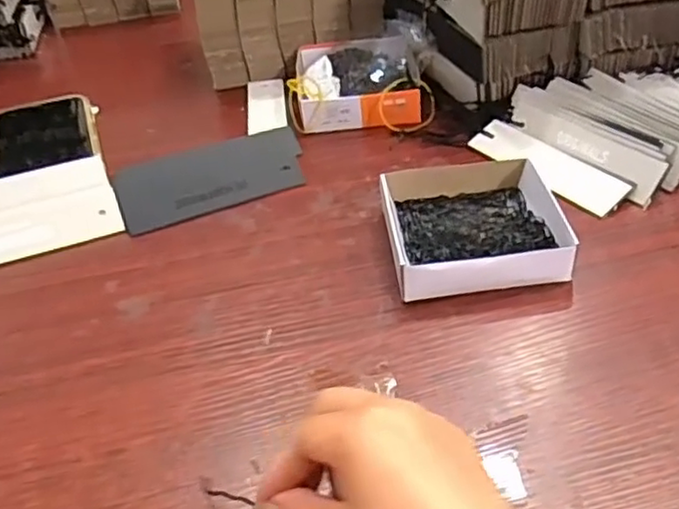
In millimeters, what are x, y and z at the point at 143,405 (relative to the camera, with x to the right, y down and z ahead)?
(-99, 77, 345)

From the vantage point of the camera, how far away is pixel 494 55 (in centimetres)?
50.3

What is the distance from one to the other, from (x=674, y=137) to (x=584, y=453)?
258 mm

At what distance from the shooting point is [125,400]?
13.72 inches

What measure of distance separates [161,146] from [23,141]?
272mm

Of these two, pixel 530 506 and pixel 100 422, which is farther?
pixel 100 422

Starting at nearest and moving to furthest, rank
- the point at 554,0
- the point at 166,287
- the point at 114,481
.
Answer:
the point at 114,481 → the point at 166,287 → the point at 554,0

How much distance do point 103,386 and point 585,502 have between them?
0.25 meters

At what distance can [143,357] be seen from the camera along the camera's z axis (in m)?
0.37

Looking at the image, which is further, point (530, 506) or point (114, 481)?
point (114, 481)

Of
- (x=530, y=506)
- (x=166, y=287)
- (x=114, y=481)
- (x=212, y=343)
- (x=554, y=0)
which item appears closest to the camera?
(x=530, y=506)

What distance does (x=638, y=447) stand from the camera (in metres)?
0.29

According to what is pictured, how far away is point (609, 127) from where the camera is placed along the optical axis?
0.46 meters

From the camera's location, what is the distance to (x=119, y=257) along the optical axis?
440 mm

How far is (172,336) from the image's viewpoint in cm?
38.3

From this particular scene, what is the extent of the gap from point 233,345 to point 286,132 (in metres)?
0.22

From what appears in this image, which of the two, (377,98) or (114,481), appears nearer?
(114,481)

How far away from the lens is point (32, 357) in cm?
37.9

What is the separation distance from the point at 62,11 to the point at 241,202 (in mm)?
423

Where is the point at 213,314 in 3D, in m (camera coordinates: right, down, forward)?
(-0.073, 0.035, 0.394)

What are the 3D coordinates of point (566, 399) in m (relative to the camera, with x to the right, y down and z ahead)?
(0.112, 0.072, 0.314)

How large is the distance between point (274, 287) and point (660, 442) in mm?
229

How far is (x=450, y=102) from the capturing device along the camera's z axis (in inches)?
21.88
